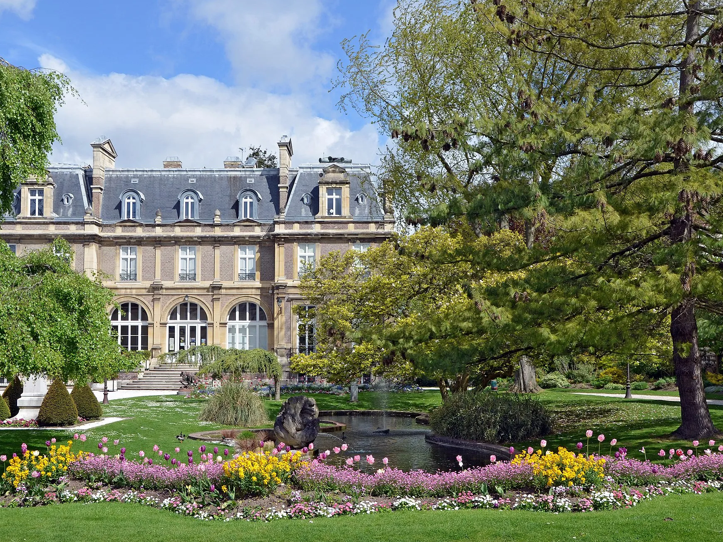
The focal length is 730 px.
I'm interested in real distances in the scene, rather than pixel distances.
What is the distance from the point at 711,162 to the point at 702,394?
4139mm

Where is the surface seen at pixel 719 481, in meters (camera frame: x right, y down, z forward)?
(4.64, 2.72, 9.45)

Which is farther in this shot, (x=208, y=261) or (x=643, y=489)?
(x=208, y=261)

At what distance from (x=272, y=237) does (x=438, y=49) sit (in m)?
19.9

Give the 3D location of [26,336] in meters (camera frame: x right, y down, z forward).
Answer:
(-4.09, 0.81, 8.89)

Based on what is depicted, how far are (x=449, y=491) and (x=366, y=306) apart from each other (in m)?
11.2

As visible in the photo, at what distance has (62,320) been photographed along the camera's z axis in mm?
9472

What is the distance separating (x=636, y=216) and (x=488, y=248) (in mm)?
3012

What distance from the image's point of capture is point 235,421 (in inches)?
733

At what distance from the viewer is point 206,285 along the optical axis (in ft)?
129

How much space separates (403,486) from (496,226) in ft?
15.6

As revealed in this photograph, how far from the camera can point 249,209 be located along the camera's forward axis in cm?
4015

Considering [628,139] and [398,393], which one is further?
[398,393]

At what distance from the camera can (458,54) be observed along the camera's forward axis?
20.9m

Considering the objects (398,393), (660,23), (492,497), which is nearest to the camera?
(492,497)

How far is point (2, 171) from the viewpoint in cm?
1058

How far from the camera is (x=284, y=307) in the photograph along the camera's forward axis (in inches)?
1516

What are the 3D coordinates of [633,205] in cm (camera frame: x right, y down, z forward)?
(410, -98, 1098)

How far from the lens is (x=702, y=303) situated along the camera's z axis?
12.1 metres

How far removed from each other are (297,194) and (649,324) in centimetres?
2962

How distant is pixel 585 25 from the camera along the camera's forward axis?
12250mm

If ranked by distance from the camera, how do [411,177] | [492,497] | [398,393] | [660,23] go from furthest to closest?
[398,393] → [411,177] → [660,23] → [492,497]

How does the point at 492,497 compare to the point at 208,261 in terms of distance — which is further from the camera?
the point at 208,261
